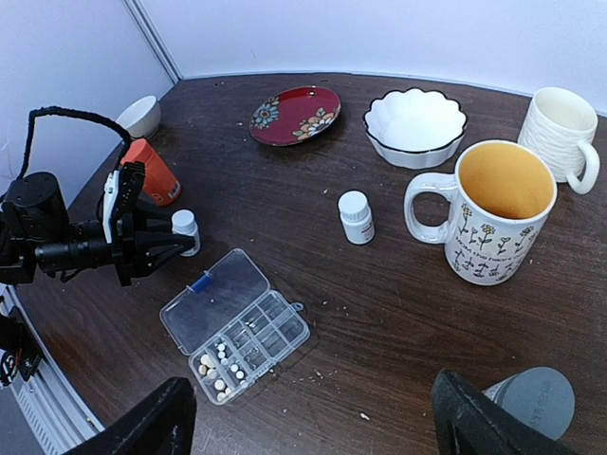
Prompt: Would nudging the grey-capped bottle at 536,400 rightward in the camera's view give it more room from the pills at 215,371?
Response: Yes.

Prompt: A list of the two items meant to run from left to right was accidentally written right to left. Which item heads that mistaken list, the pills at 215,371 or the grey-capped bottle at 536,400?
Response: The grey-capped bottle.

